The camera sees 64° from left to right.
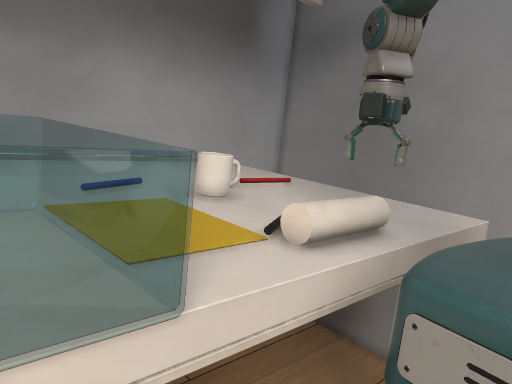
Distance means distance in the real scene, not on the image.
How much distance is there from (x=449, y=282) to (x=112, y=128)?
138.9cm

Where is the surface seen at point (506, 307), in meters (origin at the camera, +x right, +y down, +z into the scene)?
(0.132, 0.061, 0.214)

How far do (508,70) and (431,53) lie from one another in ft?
0.90

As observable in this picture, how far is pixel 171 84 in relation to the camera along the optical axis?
1578mm

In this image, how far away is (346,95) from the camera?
1.78 meters

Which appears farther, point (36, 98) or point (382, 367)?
point (382, 367)

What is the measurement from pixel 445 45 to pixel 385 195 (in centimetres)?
60.0

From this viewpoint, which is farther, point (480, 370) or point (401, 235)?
point (401, 235)

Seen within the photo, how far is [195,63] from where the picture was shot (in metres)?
1.63

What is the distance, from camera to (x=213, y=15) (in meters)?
1.65

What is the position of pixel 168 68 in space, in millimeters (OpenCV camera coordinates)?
(-335, -472, 1555)

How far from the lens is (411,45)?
1.973ft

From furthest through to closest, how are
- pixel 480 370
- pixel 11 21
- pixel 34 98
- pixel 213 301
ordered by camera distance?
pixel 34 98 → pixel 11 21 → pixel 213 301 → pixel 480 370

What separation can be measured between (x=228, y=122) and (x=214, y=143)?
11.8 centimetres

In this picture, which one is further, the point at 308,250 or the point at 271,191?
the point at 271,191

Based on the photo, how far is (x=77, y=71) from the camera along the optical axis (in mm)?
1330

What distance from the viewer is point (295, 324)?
1.533ft

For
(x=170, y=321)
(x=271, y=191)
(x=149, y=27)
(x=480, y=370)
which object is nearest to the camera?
(x=480, y=370)

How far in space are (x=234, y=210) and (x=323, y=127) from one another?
1217 mm

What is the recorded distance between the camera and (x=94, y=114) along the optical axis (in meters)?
1.40

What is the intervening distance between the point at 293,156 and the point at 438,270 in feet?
5.80

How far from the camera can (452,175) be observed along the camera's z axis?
1.48m

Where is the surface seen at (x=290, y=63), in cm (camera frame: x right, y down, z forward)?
(17.0, -63.2, 200.1)
